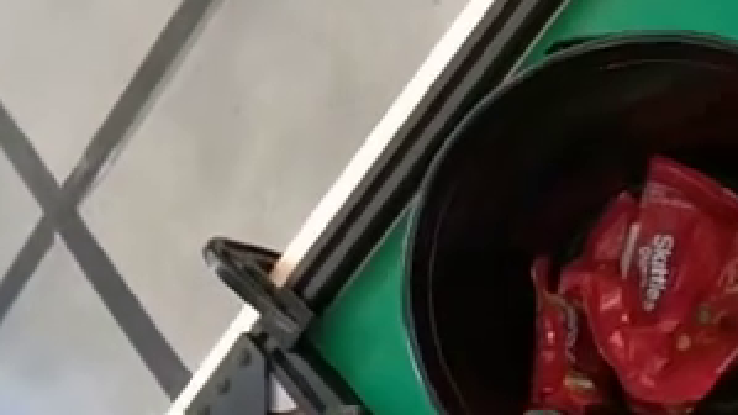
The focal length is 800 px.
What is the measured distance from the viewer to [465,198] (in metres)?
0.28

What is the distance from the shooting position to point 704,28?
0.35m

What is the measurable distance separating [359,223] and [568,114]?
146 millimetres

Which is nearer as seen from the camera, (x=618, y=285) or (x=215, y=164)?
(x=618, y=285)

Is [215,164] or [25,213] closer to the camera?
[215,164]

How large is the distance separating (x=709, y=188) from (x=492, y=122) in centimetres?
10.1

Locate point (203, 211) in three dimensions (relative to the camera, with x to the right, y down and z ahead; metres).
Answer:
(-0.322, 0.010, 1.571)

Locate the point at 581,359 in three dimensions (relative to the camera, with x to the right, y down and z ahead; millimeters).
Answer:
(79, 57, 294)

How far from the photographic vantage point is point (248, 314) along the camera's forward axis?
0.44 m

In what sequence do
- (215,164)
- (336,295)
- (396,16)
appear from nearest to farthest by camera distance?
(336,295) < (396,16) < (215,164)

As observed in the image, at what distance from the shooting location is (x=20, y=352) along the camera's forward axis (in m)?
1.79

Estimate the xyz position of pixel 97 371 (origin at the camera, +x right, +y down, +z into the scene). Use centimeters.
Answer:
(-57.0, 34.5, 165.0)

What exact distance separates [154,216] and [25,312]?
17.32 inches

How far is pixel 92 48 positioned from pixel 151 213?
444 mm

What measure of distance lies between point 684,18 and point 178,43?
1.46 meters

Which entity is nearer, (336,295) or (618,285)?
(618,285)

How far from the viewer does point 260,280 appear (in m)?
0.41

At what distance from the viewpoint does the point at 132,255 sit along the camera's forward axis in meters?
1.65

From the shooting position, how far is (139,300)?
1.62 m

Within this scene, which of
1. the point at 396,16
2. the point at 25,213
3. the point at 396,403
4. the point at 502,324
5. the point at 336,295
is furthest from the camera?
the point at 25,213

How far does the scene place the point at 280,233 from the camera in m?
1.47

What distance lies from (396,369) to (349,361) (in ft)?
0.09

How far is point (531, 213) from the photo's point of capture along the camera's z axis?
0.32 metres
